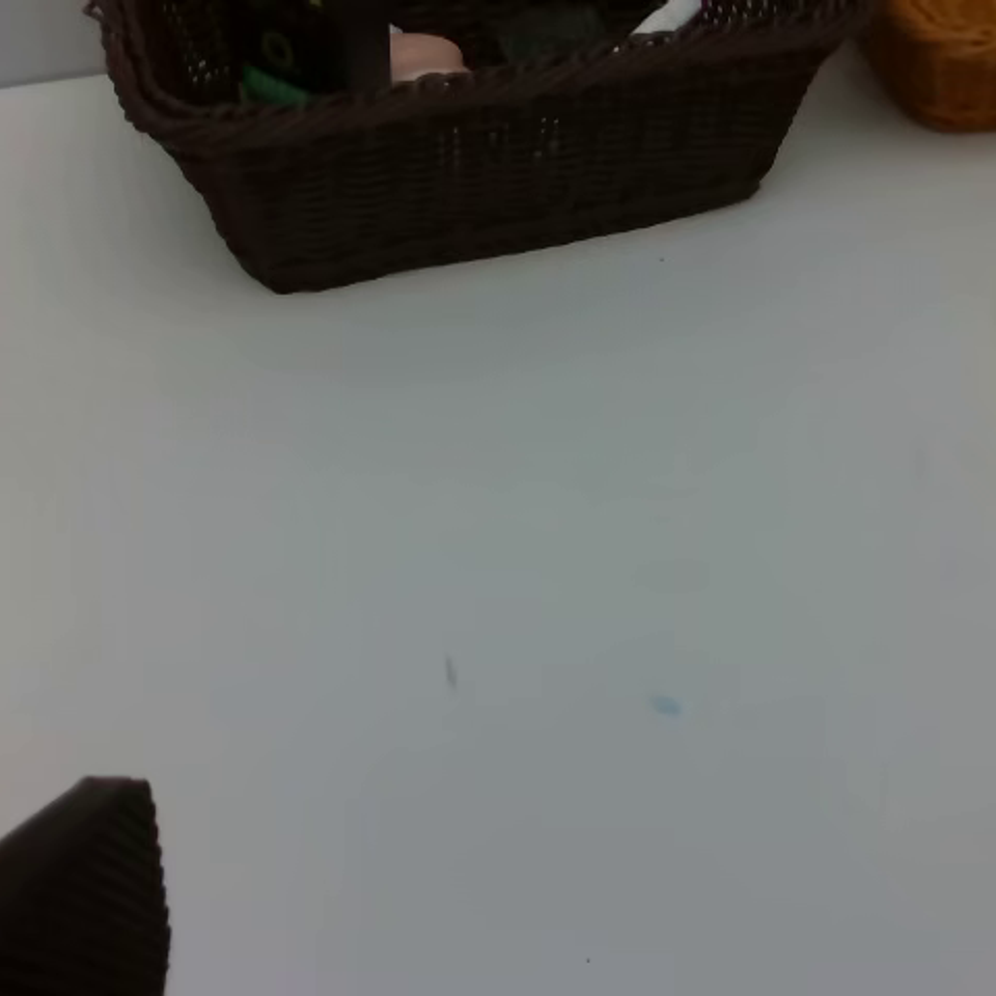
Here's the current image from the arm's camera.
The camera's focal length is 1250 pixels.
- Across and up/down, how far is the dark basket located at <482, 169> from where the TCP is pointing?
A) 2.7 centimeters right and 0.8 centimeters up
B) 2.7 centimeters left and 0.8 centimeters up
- B) 2.7 centimeters left and 0.8 centimeters up
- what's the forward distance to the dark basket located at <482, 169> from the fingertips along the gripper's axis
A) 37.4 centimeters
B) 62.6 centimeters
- A) 37.4 centimeters
